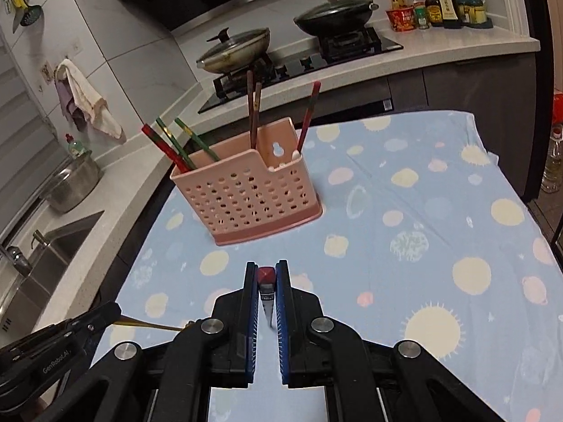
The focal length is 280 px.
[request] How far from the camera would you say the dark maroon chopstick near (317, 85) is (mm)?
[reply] Around 292 millimetres.
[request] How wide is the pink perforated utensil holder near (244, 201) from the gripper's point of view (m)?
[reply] Around 0.180 metres.
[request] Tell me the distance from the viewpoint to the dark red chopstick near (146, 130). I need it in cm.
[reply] Around 39.3 centimetres.
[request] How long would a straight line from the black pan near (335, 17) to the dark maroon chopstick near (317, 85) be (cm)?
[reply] Around 72.3 centimetres.
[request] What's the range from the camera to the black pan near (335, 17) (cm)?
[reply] Around 78.7 centimetres.
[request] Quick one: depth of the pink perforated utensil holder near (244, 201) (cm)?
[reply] Around 40.1 centimetres.
